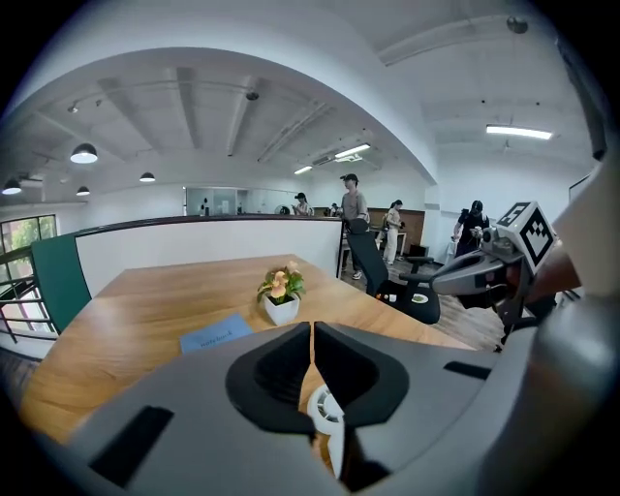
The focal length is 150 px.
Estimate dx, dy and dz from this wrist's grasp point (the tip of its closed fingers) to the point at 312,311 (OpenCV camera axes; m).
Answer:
(0.002, 0.125, 0.292)

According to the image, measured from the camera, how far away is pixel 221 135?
3.420 meters

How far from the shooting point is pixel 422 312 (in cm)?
80.3

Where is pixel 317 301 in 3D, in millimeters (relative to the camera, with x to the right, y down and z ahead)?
(27, 167, 451)

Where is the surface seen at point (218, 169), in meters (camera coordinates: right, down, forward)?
(-3.355, -2.997, 4.510)

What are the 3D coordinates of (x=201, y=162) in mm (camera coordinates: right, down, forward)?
(-3896, -3163, 4098)

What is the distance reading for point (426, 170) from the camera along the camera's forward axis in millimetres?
2275

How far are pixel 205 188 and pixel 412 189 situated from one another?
6963 millimetres

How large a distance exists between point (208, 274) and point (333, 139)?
487.8 cm

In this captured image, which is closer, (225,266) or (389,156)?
(225,266)

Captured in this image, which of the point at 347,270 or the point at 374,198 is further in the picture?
the point at 374,198

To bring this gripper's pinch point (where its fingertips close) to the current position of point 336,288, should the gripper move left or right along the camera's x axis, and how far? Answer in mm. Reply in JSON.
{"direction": "right", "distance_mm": 99}

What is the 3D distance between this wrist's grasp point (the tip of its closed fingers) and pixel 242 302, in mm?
379

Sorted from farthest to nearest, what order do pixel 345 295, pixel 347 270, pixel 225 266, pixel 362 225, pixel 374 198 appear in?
1. pixel 374 198
2. pixel 347 270
3. pixel 362 225
4. pixel 225 266
5. pixel 345 295

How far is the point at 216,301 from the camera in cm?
39.0

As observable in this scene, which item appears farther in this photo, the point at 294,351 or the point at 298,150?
the point at 298,150

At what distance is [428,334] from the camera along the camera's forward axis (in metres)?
0.290

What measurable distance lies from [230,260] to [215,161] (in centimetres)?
575.7

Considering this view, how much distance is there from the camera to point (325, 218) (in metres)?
1.075

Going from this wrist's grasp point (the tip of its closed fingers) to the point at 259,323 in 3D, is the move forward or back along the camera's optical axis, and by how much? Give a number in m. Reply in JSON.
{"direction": "forward", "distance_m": 0.223}

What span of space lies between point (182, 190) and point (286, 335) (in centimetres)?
643.7

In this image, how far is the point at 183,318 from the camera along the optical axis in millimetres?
292

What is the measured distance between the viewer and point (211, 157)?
13.941 ft

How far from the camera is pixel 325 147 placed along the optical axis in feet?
14.194

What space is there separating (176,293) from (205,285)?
0.356 ft

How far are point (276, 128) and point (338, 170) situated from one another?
2809mm

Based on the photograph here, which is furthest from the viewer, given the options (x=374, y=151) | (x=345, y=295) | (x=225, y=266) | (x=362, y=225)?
(x=374, y=151)
